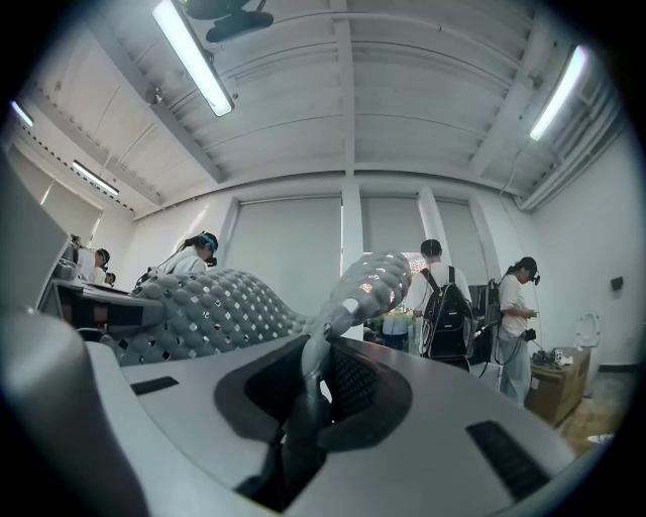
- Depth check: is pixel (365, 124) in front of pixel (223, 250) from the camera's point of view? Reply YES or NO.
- YES.
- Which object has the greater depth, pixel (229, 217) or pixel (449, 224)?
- Pixel (229, 217).
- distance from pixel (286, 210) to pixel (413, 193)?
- Roughly 169cm.
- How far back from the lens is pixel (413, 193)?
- Roughly 172cm.
